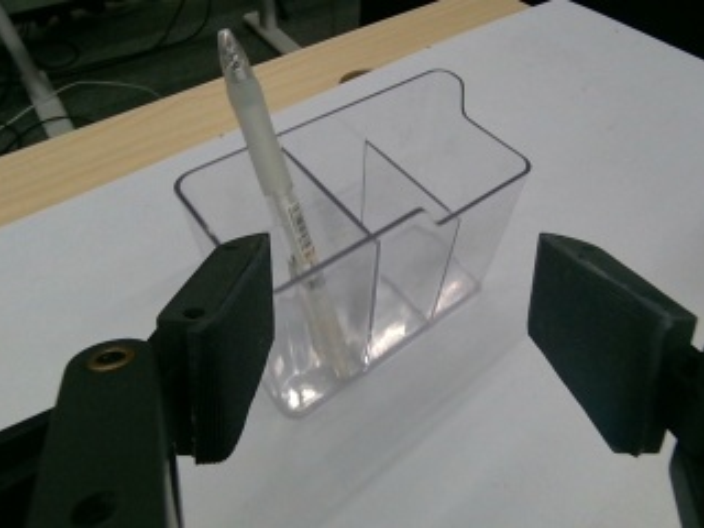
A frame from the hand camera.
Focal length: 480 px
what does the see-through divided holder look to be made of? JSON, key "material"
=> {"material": "clear plastic"}
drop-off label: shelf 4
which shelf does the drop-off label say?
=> shelf 4
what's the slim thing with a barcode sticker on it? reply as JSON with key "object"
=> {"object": "pen"}
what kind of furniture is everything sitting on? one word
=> Table
how much deeper in the frame is the spot at pixel (108, 111) than the spot at pixel (452, 300)
[millimeters] A rough figure will do. Don't use digits.
=> One thousand one hundred forty-four millimetres
Camera-wise, the white translucent plastic pen seen at (284, 207) or the spot at pixel (465, 368), which is closer?
=> The white translucent plastic pen seen at (284, 207)
